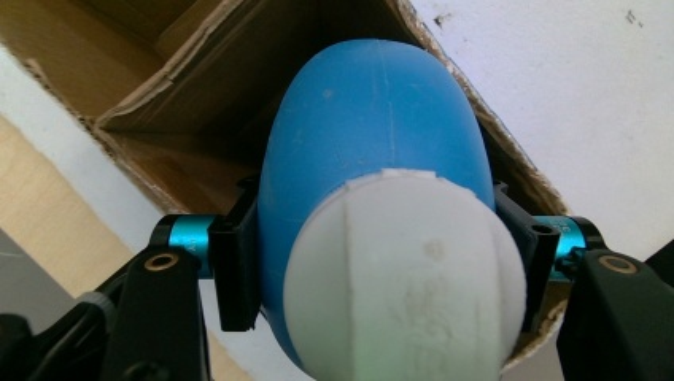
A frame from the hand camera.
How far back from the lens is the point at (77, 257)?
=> 278 millimetres
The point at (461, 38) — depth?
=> 257 millimetres
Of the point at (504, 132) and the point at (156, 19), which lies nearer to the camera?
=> the point at (504, 132)
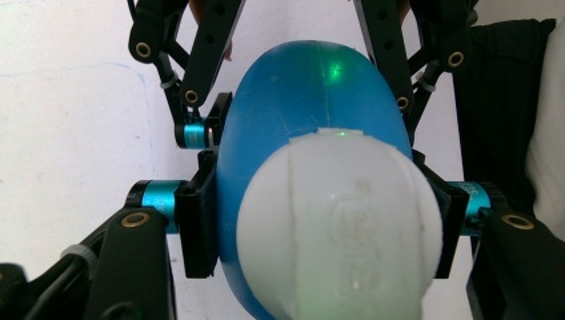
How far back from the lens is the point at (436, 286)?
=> 277 millimetres
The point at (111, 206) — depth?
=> 283 millimetres
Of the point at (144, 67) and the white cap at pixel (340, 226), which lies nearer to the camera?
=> the white cap at pixel (340, 226)
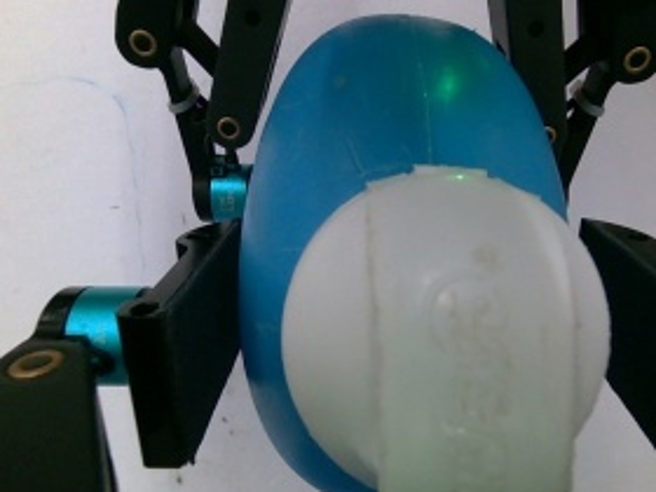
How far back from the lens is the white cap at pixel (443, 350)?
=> 54 millimetres
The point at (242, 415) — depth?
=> 284 millimetres
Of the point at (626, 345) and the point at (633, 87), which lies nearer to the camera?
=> the point at (626, 345)
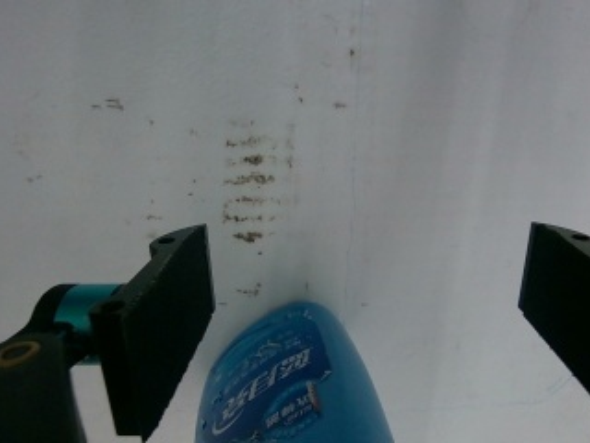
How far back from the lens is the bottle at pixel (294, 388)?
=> 158 millimetres
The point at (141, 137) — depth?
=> 227 millimetres
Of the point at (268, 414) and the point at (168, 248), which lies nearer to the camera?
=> the point at (168, 248)
